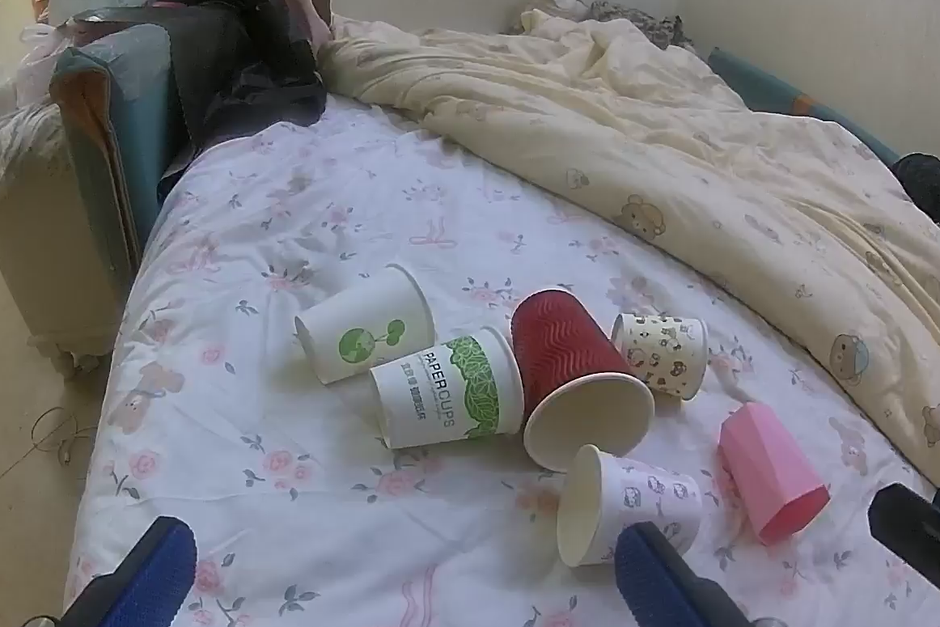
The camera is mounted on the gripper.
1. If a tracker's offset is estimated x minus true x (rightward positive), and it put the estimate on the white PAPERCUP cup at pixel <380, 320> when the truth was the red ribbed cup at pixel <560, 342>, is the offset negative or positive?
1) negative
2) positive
1) negative
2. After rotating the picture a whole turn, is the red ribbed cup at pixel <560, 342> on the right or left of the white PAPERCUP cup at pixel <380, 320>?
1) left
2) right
2) right
